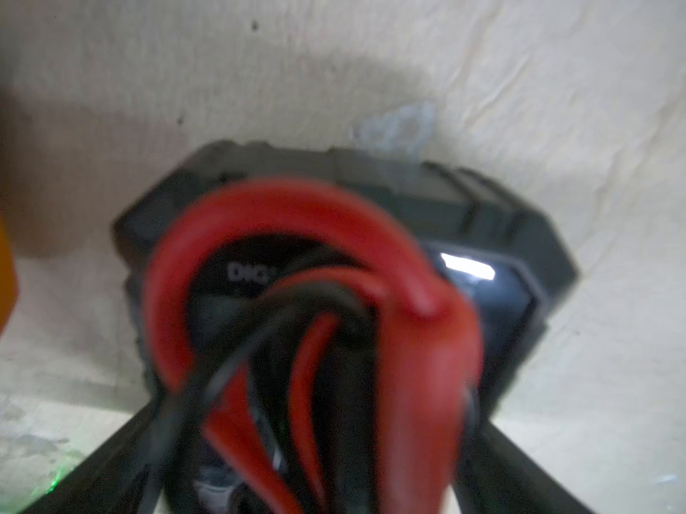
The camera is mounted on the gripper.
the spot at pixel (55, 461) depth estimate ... 9.4 cm
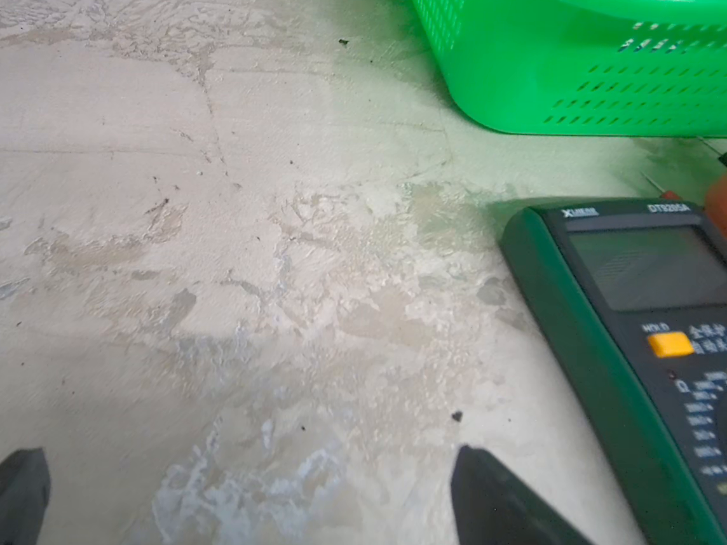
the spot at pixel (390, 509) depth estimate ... 15.9 cm
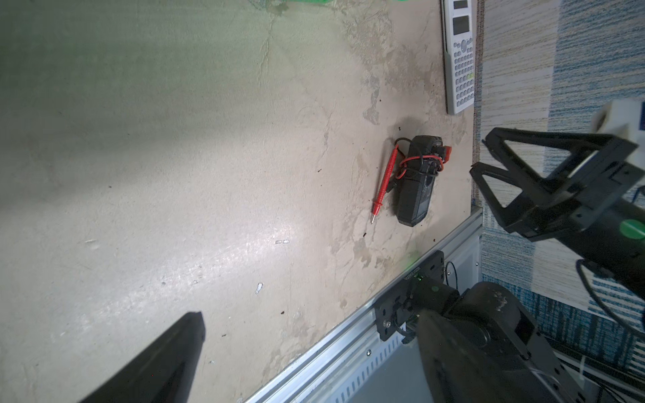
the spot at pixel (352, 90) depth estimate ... 26.6 cm
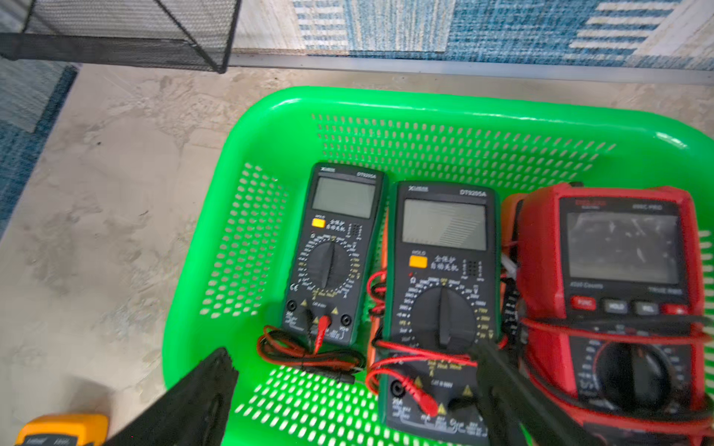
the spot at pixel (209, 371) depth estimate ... 8.1 cm
